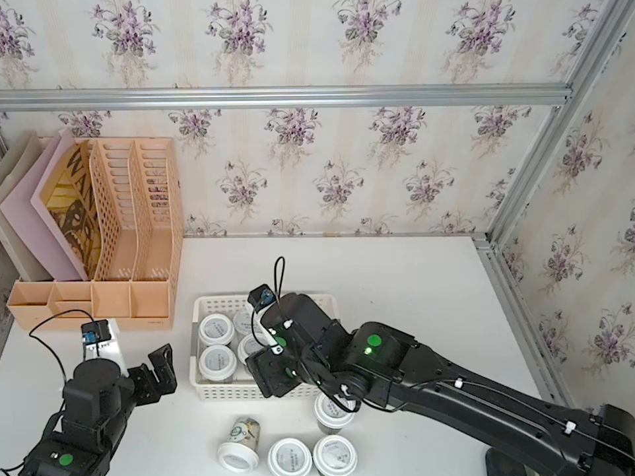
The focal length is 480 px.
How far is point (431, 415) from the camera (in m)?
0.493
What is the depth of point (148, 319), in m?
1.021
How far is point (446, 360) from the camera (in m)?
0.506
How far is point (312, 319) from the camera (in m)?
0.556
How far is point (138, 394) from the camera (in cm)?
70.2
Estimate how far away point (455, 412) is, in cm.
47.1
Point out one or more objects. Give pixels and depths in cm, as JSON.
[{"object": "pink folder", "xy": [41, 236], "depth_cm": 93.6}, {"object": "beige folder", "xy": [23, 257], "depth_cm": 96.3}, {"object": "yellow black patterned book", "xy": [81, 234], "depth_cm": 103.3}]
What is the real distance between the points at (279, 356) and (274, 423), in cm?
28.9
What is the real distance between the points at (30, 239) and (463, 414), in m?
0.815
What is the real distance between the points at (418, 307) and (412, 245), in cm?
21.8
